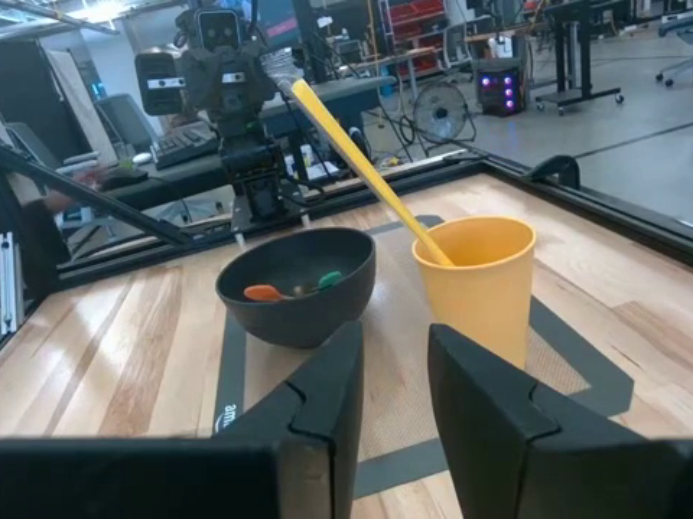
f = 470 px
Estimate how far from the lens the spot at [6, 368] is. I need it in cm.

Approximately 52.7 cm.

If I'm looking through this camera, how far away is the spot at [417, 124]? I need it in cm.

I'd say 445.1 cm.

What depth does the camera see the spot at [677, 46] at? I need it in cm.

The spot at [677, 46] sits about 545.7 cm away.

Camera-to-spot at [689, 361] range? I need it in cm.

I'd estimate 30.9 cm.

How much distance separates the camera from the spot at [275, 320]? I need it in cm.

Maybe 37.1 cm.

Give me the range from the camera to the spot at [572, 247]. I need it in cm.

It's about 48.3 cm away.

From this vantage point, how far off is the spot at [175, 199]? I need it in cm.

Maybe 106.5 cm.

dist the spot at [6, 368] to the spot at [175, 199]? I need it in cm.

Best guess: 59.6 cm.

